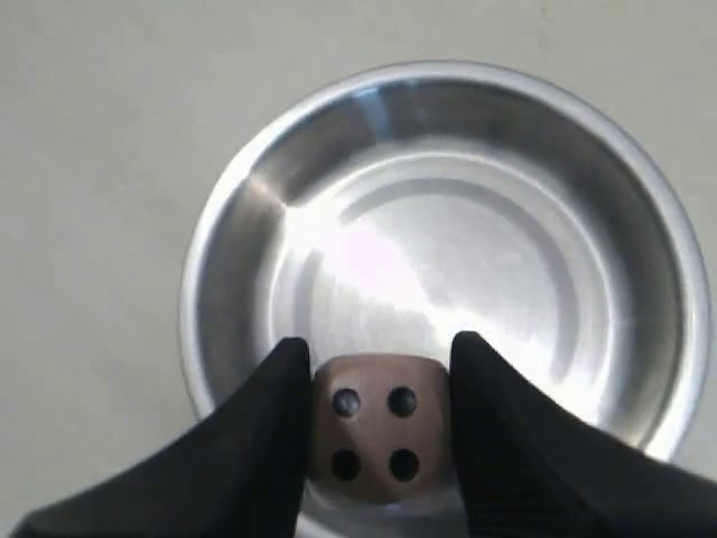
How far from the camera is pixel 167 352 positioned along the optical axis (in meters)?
0.25

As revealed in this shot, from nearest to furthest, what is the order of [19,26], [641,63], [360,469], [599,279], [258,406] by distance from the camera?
[258,406] → [360,469] → [599,279] → [641,63] → [19,26]

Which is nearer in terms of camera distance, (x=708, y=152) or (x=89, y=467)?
(x=708, y=152)

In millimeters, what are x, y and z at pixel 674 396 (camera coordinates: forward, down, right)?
(169, 45, 96)

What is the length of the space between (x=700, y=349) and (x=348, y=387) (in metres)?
0.12

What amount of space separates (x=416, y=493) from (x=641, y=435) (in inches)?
4.11

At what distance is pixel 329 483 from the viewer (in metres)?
0.11

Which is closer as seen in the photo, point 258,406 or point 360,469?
point 258,406

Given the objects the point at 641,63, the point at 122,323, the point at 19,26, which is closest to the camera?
the point at 641,63

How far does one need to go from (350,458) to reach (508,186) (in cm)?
15.3

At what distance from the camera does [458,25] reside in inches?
10.08

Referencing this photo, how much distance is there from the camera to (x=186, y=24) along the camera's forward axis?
0.939 feet

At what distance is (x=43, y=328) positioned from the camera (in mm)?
266

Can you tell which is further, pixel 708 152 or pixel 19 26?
pixel 19 26

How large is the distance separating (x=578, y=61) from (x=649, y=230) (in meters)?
0.09

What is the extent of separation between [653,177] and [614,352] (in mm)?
67

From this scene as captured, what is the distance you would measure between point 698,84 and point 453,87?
105mm

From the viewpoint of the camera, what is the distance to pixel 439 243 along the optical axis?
9.21 inches

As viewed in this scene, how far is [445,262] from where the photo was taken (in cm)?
23.2

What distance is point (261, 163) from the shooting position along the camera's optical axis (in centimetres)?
21.2

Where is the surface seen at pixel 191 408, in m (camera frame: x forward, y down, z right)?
(0.243, 0.071, -0.073)

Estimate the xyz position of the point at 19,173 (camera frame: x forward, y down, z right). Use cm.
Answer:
(28.7, -3.8, -17.4)

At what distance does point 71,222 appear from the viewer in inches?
10.82
